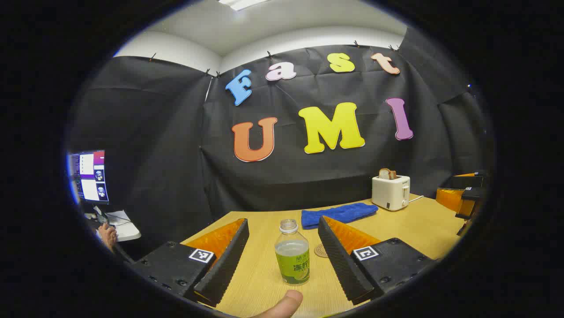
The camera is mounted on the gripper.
Q1. Give me the depth of the bottle at 292,252. Roughly is fine.
A1. 0.15 m

Q2. Give me the depth of the coaster at 320,251. Roughly is fine.
A2. 0.30 m

Q3. Give me the depth of the point at 202,129. Roughly is fine.
A3. 0.87 m

Q4. Give me the depth of the point at 376,212. Roughly is fine.
A4. 0.47 m

Q5. Give me the depth of the point at 246,126. Roughly is fine.
A5. 0.82 m

Q6. Give me the depth of the point at 274,184. Roughly is fine.
A6. 0.74 m

Q7. Which lies at a shorter distance from the camera: the point at 373,86 or the point at 308,253?
A7. the point at 308,253

